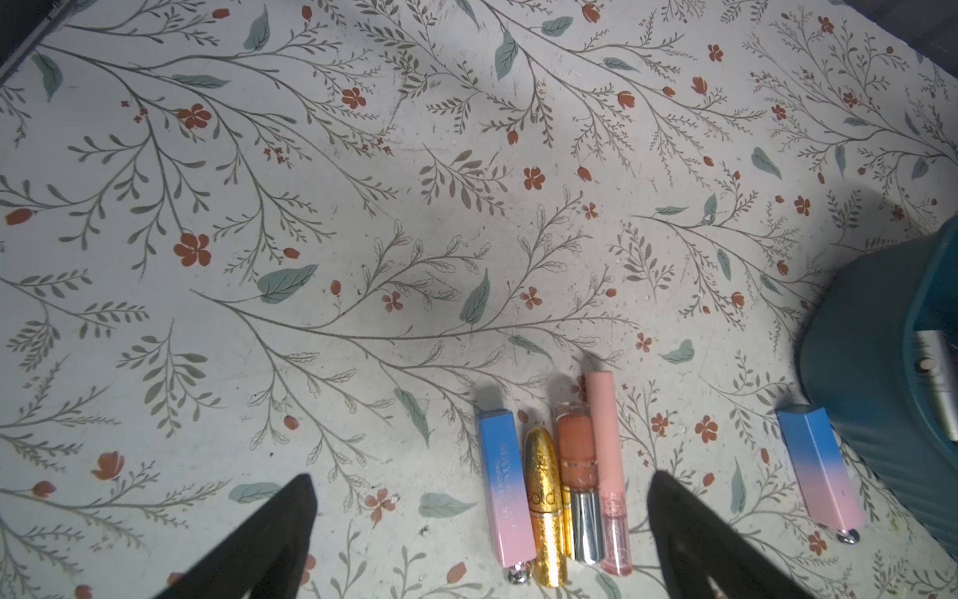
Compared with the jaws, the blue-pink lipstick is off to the right.
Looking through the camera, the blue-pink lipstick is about 21.7cm away.
